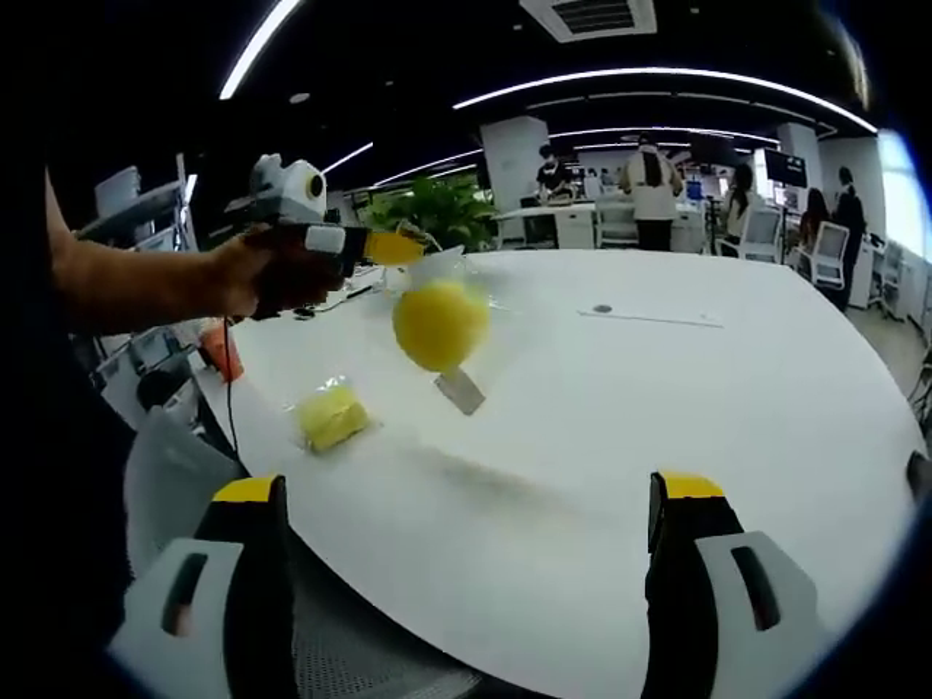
Q1. Is the round yellow silicone block at 441,321 too wide to fit between gripper fingers opened all the way to 20 cm? (Y/N)
A1. N

Q2. Is the round yellow silicone block at 441,321 supposed to come closer to the camera or go farther from the camera to get to the small yellow silicone block at 331,415?
A2. farther

